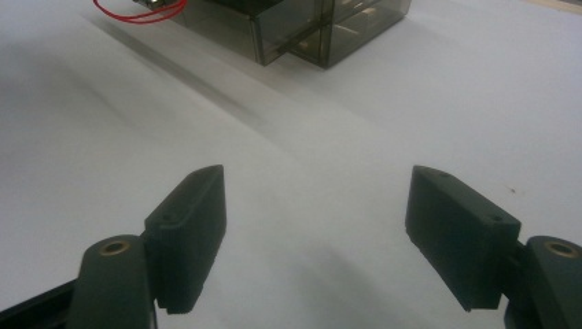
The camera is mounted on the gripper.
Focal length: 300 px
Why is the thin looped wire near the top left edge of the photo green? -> It is not green; it is red.
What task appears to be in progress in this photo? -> Unclear; possibly approaching a translucent container.
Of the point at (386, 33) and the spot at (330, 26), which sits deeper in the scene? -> the point at (386, 33)
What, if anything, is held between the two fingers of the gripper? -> Nothing is held between the gripper's fingers.
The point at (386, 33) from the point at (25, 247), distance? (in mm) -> 302mm
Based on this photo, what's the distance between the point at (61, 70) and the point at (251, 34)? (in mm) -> 177mm
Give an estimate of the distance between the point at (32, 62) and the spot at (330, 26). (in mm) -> 246mm
